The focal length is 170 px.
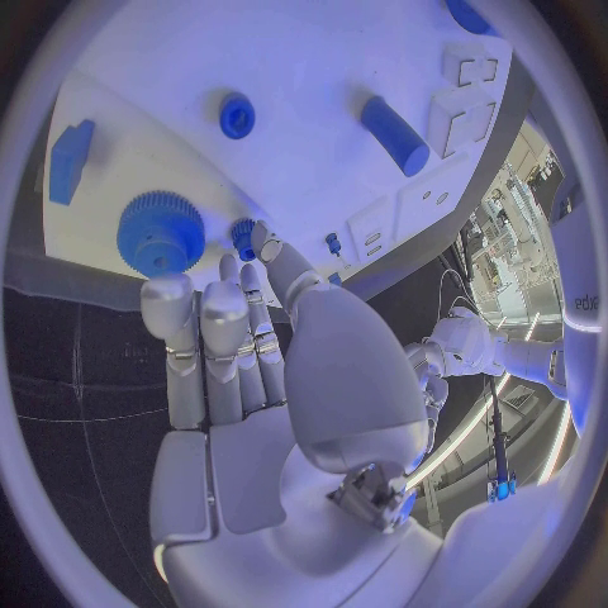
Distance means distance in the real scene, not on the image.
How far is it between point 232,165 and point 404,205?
0.633ft

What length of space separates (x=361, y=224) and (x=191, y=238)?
0.165 m

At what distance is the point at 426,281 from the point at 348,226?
69.4 centimetres

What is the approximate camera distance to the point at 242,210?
0.372 ft

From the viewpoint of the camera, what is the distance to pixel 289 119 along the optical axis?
62 millimetres

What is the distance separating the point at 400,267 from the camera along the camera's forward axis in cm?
44.4

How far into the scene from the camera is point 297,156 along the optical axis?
8.1 cm

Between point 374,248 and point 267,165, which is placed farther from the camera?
point 374,248

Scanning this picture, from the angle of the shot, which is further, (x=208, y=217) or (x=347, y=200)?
(x=347, y=200)

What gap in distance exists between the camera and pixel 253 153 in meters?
0.071

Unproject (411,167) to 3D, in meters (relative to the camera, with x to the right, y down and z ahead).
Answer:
(0.053, -0.051, 0.060)

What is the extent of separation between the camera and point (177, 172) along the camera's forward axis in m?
0.069

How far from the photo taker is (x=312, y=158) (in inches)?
3.37

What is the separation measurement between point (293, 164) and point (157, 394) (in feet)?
2.421

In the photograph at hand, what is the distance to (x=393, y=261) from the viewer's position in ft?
1.188

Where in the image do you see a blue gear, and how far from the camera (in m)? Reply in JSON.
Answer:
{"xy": [161, 231], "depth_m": 0.076}

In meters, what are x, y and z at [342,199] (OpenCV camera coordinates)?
(0.039, -0.073, 0.137)

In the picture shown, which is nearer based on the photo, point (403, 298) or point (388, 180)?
point (388, 180)
